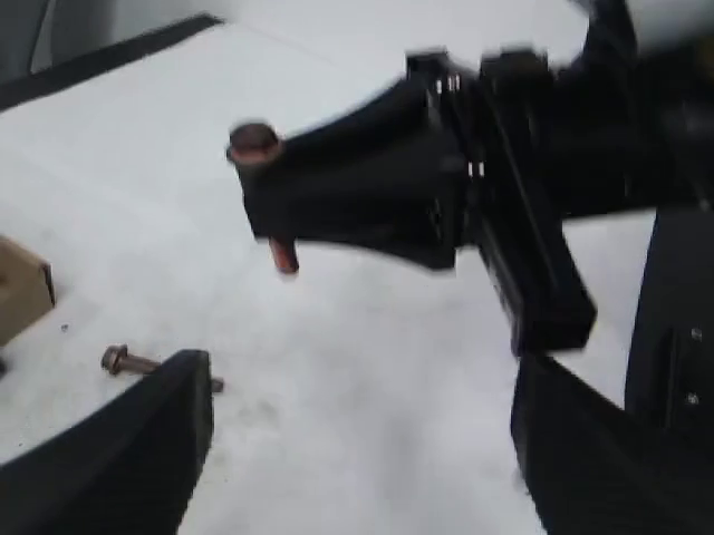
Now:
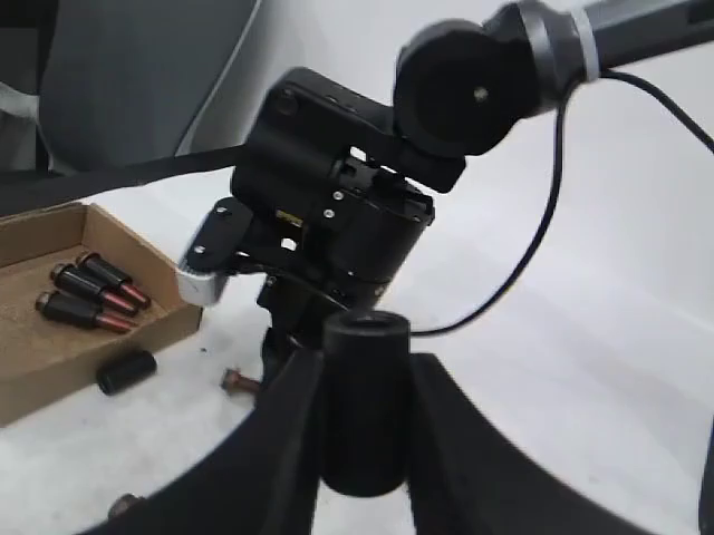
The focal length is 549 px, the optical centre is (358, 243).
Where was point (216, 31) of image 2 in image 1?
out of view
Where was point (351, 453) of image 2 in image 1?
moved
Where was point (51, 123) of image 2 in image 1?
out of view
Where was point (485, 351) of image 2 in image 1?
hidden
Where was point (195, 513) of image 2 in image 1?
on the gripper
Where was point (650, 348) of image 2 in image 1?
hidden
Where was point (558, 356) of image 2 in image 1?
hidden
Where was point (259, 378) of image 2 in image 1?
[136, 348]
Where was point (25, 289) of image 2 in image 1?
out of view
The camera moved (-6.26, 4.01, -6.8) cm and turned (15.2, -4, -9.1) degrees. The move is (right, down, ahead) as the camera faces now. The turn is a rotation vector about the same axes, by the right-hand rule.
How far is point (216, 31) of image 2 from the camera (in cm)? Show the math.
Match in image 1: out of view, so can't triangulate
Estimated depth ≈ 86.2 cm
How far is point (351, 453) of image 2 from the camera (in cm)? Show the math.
Match in image 1: it moved, so can't triangulate
Estimated depth ≈ 10.7 cm
